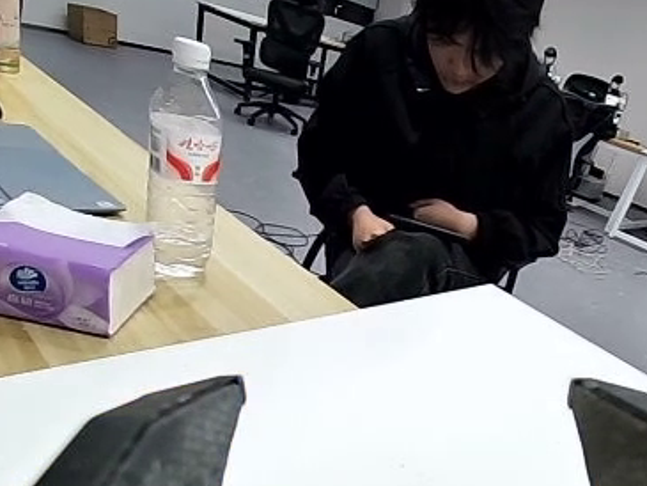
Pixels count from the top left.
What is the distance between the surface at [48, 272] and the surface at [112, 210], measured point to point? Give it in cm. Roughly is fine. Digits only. 26
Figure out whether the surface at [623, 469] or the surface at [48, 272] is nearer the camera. surface at [623, 469]
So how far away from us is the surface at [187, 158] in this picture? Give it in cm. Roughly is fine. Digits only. 55
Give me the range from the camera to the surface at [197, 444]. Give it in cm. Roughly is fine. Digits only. 8
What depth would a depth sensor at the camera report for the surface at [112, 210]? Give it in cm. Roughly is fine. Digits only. 70
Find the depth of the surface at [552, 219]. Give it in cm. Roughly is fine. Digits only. 105
